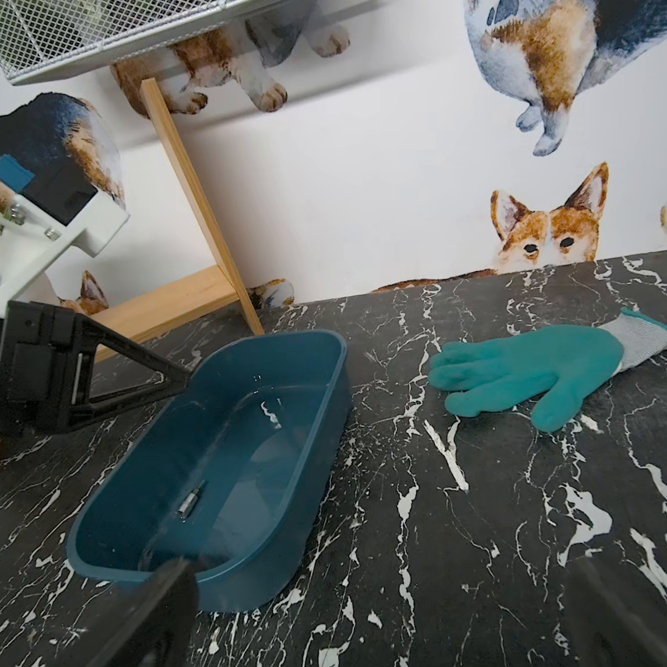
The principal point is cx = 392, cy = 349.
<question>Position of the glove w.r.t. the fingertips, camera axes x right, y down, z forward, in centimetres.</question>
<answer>(16.5, -4.5, 26.9)</answer>
